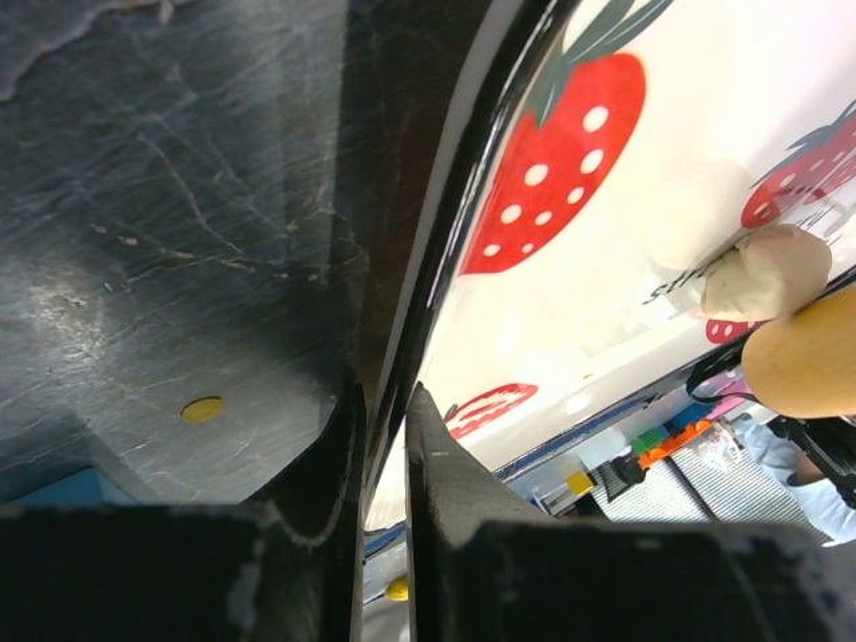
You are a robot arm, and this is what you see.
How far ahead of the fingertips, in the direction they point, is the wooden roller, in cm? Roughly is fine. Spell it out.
Two centimetres.
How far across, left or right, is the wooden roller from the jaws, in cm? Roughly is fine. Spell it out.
Fourteen centimetres to the right.
